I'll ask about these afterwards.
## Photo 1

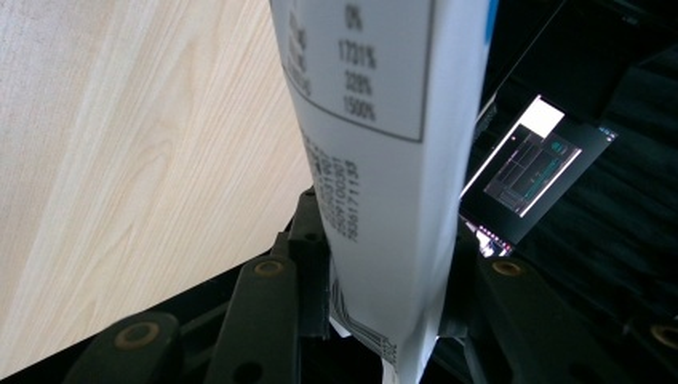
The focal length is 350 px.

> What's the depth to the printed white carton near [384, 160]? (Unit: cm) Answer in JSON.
{"estimate_cm": 5.1}
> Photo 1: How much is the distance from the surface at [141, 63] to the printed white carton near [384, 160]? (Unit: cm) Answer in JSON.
{"estimate_cm": 20.4}
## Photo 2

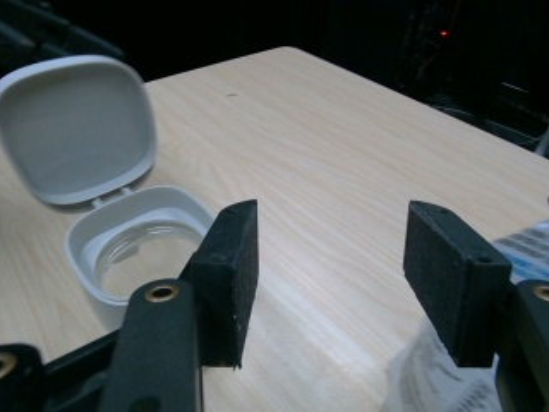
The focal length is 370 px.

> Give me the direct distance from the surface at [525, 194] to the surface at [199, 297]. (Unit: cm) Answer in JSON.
{"estimate_cm": 44.7}
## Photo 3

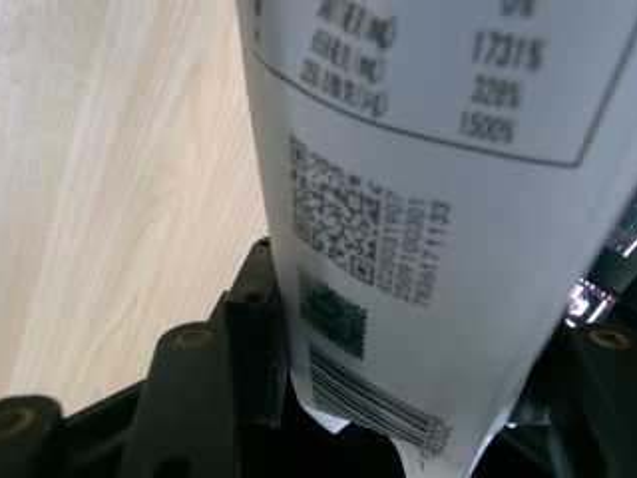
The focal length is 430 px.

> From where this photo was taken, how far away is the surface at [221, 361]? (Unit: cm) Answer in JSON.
{"estimate_cm": 6.5}
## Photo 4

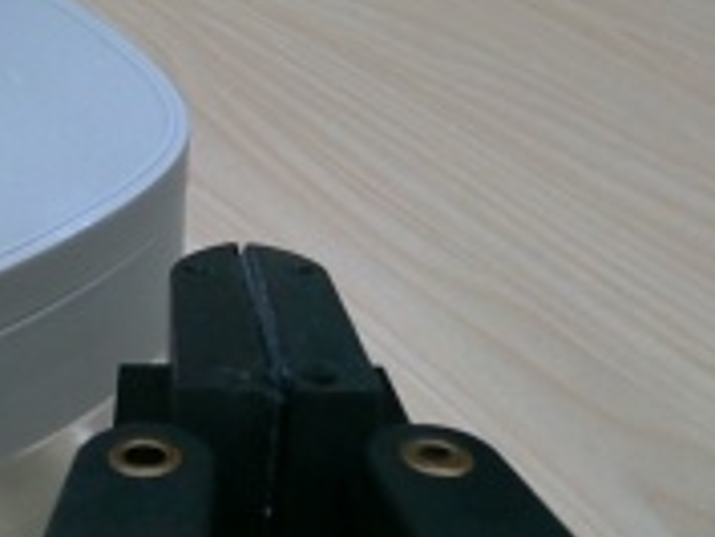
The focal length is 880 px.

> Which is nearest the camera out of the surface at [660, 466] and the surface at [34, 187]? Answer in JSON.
{"estimate": "surface at [34, 187]"}
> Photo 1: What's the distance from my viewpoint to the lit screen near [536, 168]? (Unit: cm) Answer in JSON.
{"estimate_cm": 116.0}
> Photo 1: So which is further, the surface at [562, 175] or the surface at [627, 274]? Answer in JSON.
{"estimate": "surface at [627, 274]"}
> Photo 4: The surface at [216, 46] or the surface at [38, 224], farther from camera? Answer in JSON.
{"estimate": "surface at [216, 46]"}
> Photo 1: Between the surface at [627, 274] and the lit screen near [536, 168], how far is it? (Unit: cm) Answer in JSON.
{"estimate_cm": 102.9}
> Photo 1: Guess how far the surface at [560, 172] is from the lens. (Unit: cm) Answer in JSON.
{"estimate_cm": 113.1}
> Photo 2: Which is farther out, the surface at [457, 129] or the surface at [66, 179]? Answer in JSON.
{"estimate": "surface at [457, 129]"}
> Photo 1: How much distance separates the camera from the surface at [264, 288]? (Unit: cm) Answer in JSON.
{"estimate_cm": 6.6}
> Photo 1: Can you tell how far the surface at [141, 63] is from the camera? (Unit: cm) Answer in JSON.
{"estimate_cm": 20.0}
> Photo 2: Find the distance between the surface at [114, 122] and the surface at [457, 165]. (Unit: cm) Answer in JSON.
{"estimate_cm": 38.4}
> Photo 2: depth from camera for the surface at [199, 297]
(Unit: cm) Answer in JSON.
{"estimate_cm": 7.1}
